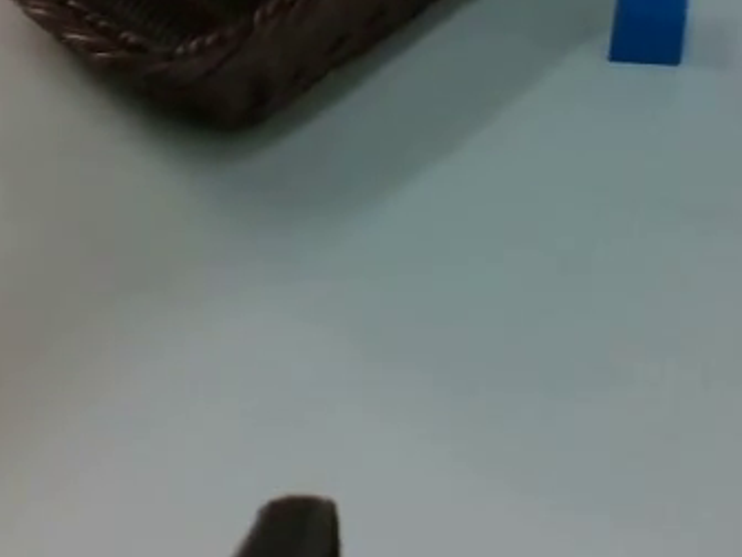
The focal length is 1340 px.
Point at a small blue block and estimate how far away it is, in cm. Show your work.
Position in the image: (650, 20)
Opposite edges: (616, 14), (684, 18)
Size in pixels = sqrt((684 - 616)^2 + (18 - 14)^2) = 68 px
Actual size ≈ 2.7 cm
Depth = focal length * actual size / size in pixels = 1340 * 2.7 / 68 = 53.2 cm
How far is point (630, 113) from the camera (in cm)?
54.6
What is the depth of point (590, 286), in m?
0.489
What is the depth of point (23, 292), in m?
0.503
